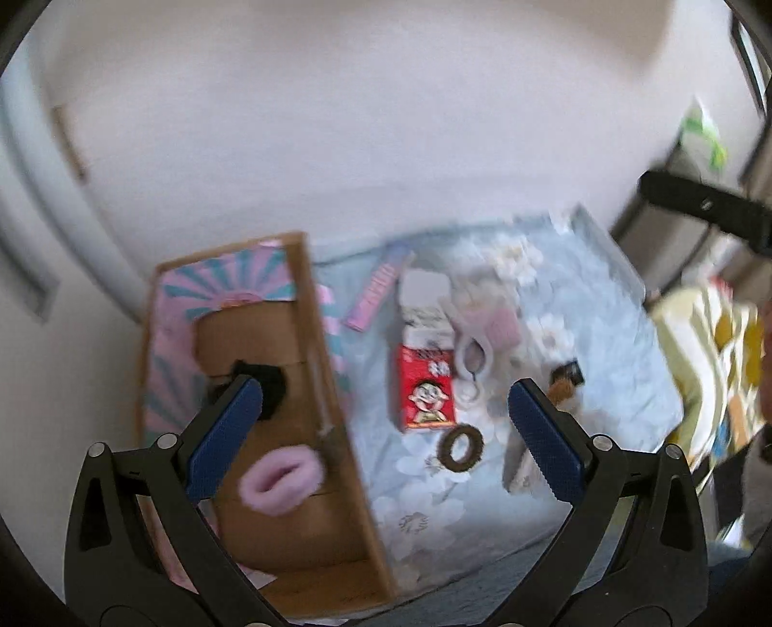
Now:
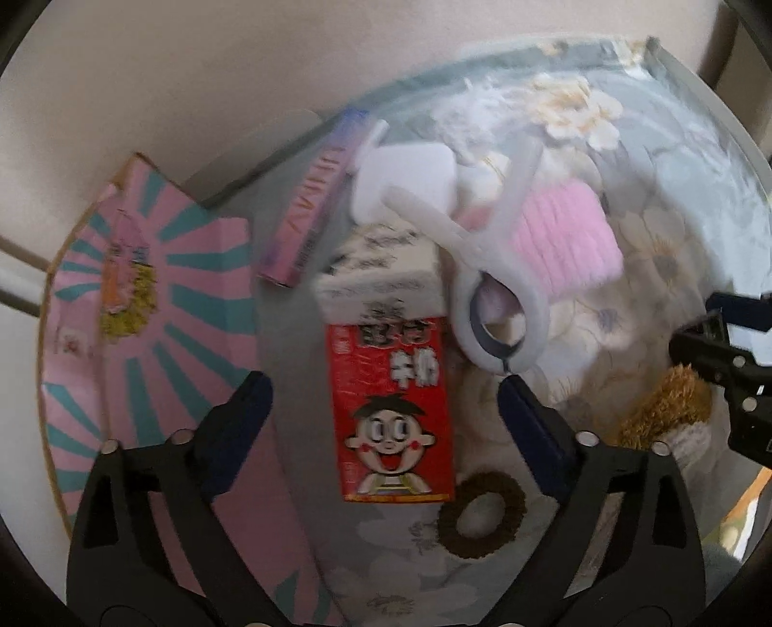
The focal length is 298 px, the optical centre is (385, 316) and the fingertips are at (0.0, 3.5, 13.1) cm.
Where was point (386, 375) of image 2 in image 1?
[426, 370]
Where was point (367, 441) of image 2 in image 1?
[419, 397]
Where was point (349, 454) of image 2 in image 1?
[410, 403]
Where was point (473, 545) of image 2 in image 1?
[459, 466]
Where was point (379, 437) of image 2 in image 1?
[425, 395]
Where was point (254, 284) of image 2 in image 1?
[340, 327]
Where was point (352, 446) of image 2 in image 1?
[412, 399]
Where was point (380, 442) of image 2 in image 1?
[425, 397]
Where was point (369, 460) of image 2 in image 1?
[420, 406]
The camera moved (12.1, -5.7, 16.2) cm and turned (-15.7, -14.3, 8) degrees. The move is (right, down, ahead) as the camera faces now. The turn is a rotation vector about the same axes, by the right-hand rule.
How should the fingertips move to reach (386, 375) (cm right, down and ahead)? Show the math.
In image 1: (426, 370)
Lens distortion: small
With the camera's turn undone = (426, 370) rotated by (15.7, 14.3, -8) degrees = (508, 276)
Disparity in x = 508 - 386 = 122 px
Pixels from centre = 508 - 385 = 123 px
Depth = (focal length * move right - pixels from centre * move ahead) / disparity = (298 * 12.1 - 123 * 16.2) / 122 = (3605.8 - 1992.6) / 122 = 1613.2 / 122 = 13.2 cm
Right of the camera = (x - centre x) * depth / focal length = (386 - 385) * 13.2 / 298 = 0.0 cm
Down from the camera = (y - centre y) * depth / focal length = (375 - 316) * 13.2 / 298 = 2.6 cm
Offset = (right, down, depth) - fingertips = (0.0, 2.6, 13.2) - (0.0, 3.5, 13.1) = (0.0, -0.9, 0.1) cm
Between the fingers? yes
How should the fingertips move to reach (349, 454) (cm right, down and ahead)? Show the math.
In image 1: (410, 403)
Lens distortion: small
With the camera's turn undone = (410, 403) rotated by (15.7, 14.3, -8) degrees = (492, 312)
Disparity in x = 492 - 349 = 143 px
Pixels from centre = 492 - 385 = 107 px
Depth = (focal length * move right - pixels from centre * move ahead) / disparity = (298 * 12.1 - 107 * 16.2) / 143 = (3605.8 - 1733.4) / 143 = 1872.4 / 143 = 13.1 cm
Right of the camera ≈ -1.7 cm
Down from the camera ≈ 6.6 cm
Offset = (right, down, depth) - fingertips = (-1.7, 6.6, 13.1) - (0.0, 3.5, 13.1) = (-1.7, 3.1, 0.0) cm
Between the fingers? no
